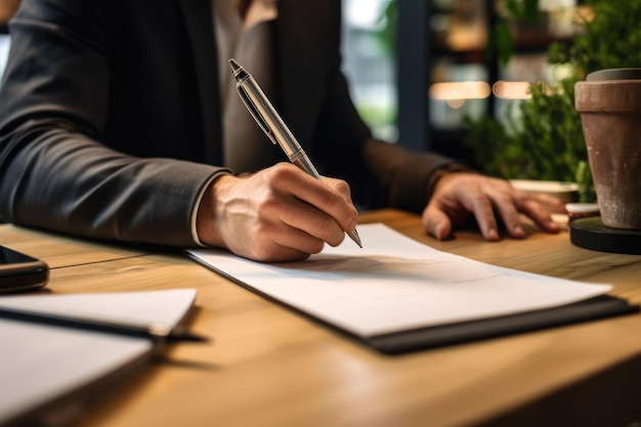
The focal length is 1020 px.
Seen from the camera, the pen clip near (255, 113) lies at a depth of 28.2 in.
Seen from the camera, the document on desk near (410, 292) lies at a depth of 23.4 in.
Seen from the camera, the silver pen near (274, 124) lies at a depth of 27.4 in.
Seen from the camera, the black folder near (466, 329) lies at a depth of 21.1 in.
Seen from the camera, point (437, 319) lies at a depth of 21.3 in.
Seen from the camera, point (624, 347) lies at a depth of 20.6 in.
